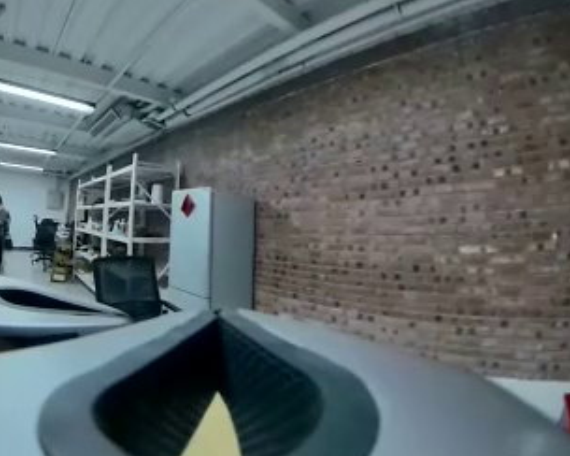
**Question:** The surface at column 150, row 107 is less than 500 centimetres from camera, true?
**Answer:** yes

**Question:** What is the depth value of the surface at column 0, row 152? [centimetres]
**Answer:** Its depth is about 322.7 centimetres.

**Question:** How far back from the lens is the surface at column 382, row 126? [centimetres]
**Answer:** Estimated at 182.2 centimetres.

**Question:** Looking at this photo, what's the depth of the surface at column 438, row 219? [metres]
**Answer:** Estimated at 1.659 metres.

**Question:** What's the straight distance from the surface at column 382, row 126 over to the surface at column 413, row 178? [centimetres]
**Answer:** Straight line: 41.1 centimetres.

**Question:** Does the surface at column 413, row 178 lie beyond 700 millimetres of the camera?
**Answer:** yes

